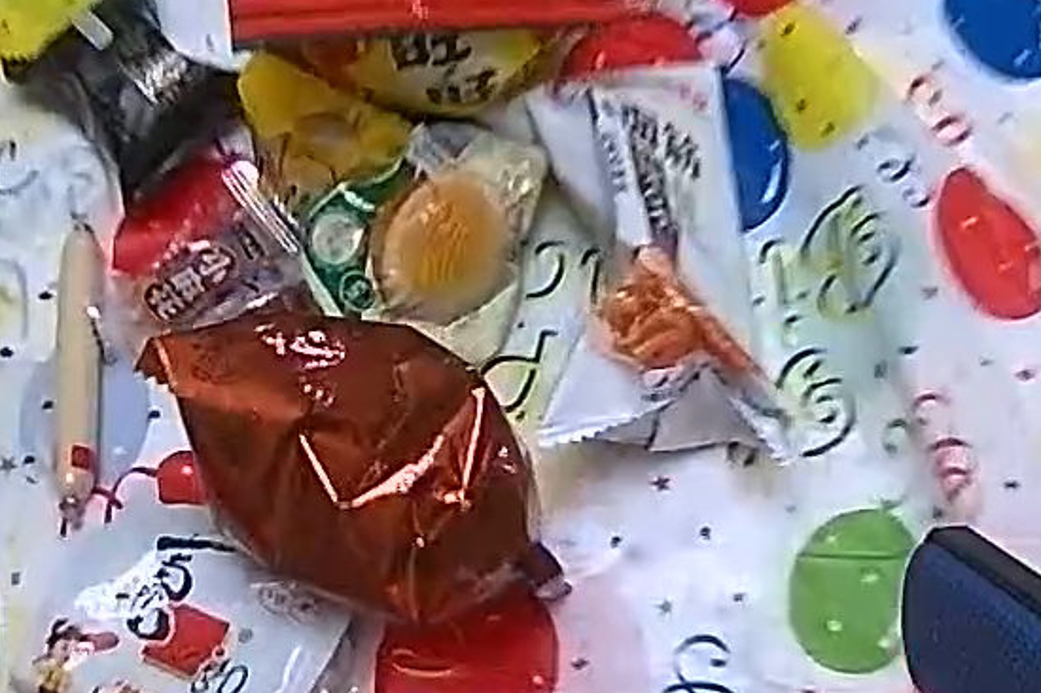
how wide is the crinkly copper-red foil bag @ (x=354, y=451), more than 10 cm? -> No
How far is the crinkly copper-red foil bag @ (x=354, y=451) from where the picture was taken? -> Approximately 28.1 cm
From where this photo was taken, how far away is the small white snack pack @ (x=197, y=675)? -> Approximately 30.3 cm
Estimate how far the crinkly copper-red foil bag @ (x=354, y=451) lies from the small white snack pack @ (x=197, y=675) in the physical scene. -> Approximately 7.1 cm
